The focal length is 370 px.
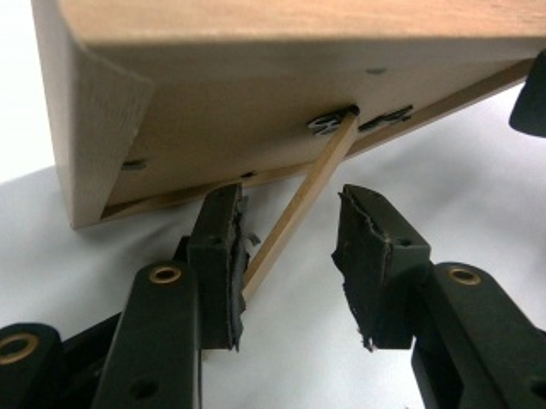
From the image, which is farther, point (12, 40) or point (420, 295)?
point (12, 40)

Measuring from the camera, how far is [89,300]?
0.122 meters

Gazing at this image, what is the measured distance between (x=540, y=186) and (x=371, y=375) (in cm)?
19.5

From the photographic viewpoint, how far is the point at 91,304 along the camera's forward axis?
122 millimetres

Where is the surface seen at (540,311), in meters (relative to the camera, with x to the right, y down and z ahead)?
(0.134, 0.053, 0.190)

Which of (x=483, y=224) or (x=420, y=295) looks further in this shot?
(x=483, y=224)

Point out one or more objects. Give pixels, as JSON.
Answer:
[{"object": "thin wooden stick", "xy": [297, 205]}]

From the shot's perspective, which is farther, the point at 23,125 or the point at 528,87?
the point at 23,125

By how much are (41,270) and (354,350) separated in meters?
0.118

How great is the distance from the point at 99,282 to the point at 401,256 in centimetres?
10.4

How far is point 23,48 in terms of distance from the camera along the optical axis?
0.171 meters

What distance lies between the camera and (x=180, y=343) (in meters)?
0.050

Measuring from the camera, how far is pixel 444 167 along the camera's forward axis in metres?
0.228

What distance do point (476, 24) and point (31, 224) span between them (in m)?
0.142

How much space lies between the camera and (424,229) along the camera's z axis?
194 millimetres

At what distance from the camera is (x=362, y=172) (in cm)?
20.2

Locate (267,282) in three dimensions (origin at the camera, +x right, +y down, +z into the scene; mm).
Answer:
(-3, 31, 148)

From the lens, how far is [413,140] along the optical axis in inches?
9.16
